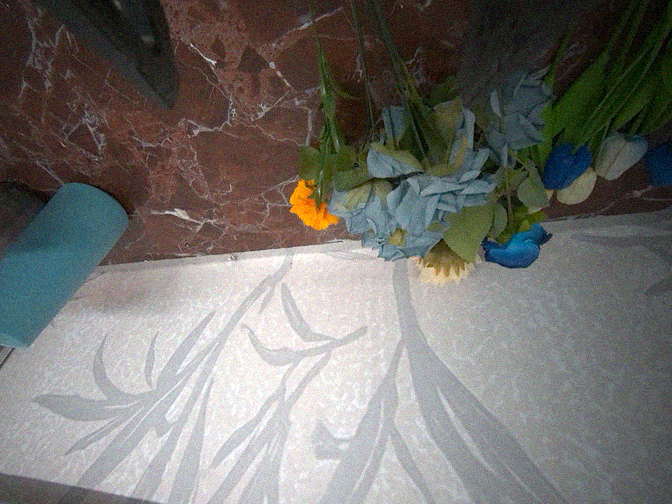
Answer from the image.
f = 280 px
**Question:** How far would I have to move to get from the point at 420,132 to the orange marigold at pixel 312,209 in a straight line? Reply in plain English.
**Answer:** The point at 420,132 and the orange marigold at pixel 312,209 sit about 14.9 cm from each other.

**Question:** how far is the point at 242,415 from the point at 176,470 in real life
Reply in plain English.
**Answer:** From the point at 176,470 to the point at 242,415 it is 10.4 cm.

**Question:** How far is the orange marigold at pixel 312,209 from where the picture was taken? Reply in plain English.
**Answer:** Measured from the camera, the orange marigold at pixel 312,209 is 34.9 cm away.

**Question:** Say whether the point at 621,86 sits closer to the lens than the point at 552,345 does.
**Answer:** yes

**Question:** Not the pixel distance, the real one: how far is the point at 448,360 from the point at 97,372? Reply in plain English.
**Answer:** Between the point at 448,360 and the point at 97,372, the distance is 59.8 cm.

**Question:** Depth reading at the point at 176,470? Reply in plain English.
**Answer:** The point at 176,470 appears at a camera distance of 36.9 cm.

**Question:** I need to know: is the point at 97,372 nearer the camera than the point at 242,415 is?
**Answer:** no

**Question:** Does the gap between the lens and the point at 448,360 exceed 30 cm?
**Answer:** yes

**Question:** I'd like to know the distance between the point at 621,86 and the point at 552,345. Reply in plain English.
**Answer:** The 3D distance between the point at 621,86 and the point at 552,345 comes to 26.4 cm.

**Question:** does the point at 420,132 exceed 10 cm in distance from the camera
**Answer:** yes

